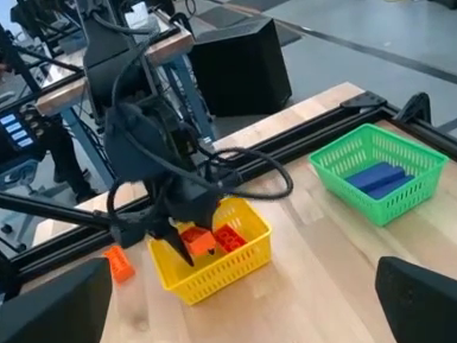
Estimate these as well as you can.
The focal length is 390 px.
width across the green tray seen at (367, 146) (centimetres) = 16
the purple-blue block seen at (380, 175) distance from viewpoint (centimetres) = 53
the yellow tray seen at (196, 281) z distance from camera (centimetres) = 48
